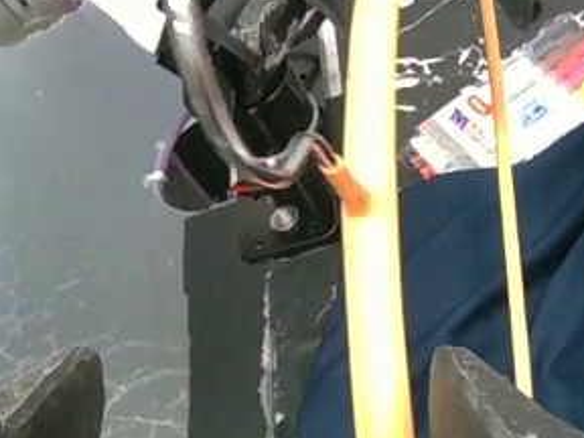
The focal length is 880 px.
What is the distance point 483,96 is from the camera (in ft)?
1.827

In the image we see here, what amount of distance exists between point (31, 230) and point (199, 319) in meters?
0.198

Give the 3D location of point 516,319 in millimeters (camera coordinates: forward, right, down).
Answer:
(412, 106, 48)

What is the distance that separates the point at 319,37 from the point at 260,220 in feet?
0.509

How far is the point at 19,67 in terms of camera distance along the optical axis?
0.831 m

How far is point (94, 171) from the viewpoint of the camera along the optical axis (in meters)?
0.698

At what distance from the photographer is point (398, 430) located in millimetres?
160

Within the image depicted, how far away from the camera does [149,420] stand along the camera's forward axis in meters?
0.536

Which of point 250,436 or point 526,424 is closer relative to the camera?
point 526,424

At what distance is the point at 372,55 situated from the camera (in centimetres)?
19.4

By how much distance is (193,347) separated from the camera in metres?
0.554

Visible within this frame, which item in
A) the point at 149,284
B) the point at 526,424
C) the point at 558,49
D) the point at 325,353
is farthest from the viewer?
the point at 149,284

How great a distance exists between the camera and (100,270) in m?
0.630

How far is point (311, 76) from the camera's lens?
65.6 cm

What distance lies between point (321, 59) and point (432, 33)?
0.083 m

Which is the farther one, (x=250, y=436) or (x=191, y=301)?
(x=191, y=301)

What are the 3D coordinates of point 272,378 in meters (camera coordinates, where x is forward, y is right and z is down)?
(0.516, -0.011, 0.094)

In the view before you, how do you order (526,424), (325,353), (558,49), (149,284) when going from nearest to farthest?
(526,424) → (325,353) → (558,49) → (149,284)

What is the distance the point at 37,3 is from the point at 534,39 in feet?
1.652

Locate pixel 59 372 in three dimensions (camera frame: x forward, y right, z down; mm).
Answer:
(124, -33, 22)

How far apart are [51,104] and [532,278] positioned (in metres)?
0.482

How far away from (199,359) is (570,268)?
235 millimetres
